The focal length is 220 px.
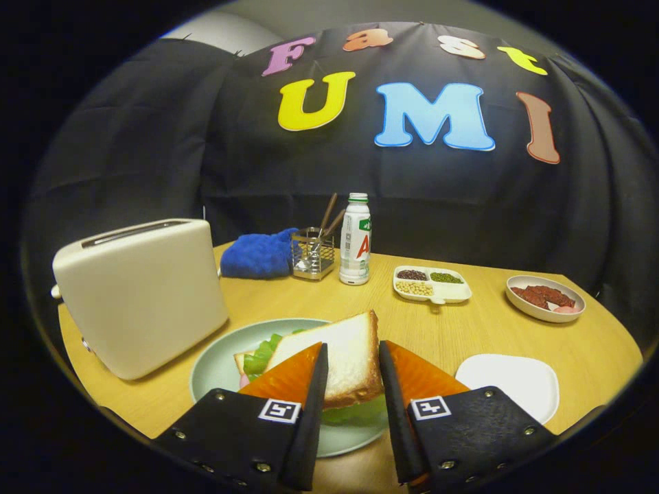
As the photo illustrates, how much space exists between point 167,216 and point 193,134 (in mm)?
456

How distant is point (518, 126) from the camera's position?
0.393 metres

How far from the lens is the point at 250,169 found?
0.783 m

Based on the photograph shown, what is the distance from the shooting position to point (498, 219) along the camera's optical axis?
51.3cm

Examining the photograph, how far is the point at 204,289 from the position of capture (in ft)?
0.792

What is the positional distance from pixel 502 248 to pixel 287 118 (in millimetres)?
883

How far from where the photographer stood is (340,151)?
2.108 feet

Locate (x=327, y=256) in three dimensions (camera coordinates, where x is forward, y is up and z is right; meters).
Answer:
(0.504, -0.025, -0.006)

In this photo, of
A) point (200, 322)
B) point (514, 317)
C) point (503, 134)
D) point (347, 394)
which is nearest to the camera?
point (347, 394)

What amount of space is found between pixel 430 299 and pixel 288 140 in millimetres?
712

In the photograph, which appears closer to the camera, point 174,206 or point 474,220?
point 474,220

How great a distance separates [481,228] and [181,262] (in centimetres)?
68.8

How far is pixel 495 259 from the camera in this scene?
54.4 cm

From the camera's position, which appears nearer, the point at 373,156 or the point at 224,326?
the point at 224,326

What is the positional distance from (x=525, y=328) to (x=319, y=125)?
2.704 feet

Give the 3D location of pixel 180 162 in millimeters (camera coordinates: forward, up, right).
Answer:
(789, 440, -689)

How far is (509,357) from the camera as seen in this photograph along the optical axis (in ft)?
0.579

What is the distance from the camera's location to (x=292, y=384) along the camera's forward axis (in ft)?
0.286

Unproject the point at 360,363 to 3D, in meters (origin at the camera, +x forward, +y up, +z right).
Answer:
(0.114, -0.079, 0.017)

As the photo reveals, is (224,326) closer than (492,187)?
Yes

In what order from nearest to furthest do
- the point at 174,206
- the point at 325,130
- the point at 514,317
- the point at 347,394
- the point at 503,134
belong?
the point at 347,394, the point at 514,317, the point at 503,134, the point at 325,130, the point at 174,206

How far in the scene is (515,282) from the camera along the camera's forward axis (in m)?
0.400

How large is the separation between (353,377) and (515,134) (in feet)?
2.545
